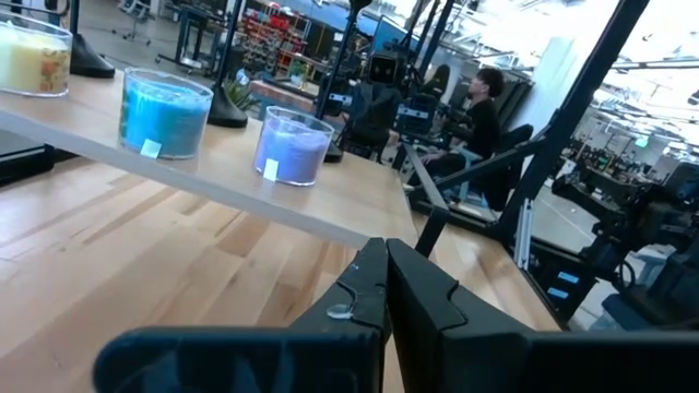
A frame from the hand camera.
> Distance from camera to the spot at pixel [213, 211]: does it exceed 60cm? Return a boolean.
false
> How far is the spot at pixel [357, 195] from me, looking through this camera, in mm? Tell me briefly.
The z-distance from the camera to the spot at pixel [357, 195] is 298mm.
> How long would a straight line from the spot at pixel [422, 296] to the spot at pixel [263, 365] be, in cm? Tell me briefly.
From the spot at pixel [422, 296] to the spot at pixel [263, 365] it is 4.1cm.
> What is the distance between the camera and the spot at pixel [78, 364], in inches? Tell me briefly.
The distance between the lens and the spot at pixel [78, 364] is 9.2in.
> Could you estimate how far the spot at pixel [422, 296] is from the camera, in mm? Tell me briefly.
The z-distance from the camera to the spot at pixel [422, 296] is 70mm.
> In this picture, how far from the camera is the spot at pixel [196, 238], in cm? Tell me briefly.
Measured from the camera, the spot at pixel [196, 238] is 40.8cm away.
